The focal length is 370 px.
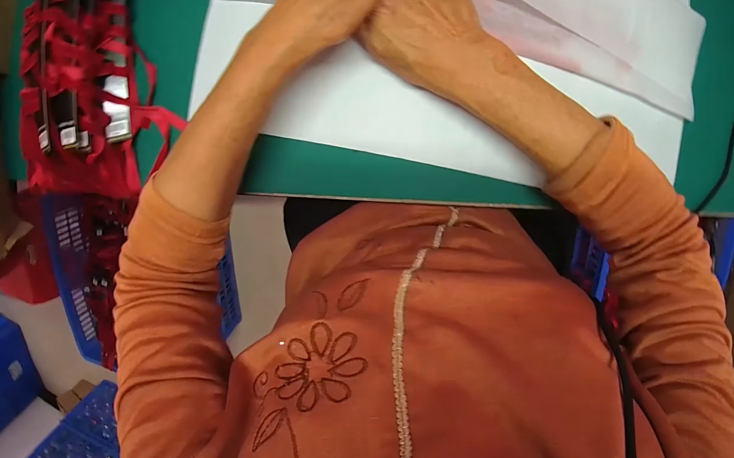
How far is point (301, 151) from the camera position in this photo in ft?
0.95

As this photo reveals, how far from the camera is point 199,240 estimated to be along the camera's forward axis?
23.6 centimetres

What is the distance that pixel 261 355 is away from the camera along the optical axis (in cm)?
21.9

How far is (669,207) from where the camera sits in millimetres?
187

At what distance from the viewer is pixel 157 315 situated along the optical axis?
0.21 m

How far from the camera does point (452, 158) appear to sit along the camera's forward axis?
0.27 m

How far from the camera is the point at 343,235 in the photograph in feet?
1.28

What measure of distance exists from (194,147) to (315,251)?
0.21m

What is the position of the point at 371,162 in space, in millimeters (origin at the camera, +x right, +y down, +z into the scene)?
(3, -52, 285)

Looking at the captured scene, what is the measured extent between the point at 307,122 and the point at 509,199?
17.5 centimetres

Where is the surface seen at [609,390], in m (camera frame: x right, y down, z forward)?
(0.125, 0.090, 0.150)

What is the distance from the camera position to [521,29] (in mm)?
235

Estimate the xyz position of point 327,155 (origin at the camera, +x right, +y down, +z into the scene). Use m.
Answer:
(-0.032, -0.058, 0.288)

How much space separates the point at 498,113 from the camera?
0.724 ft

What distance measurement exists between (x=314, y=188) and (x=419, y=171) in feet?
0.28
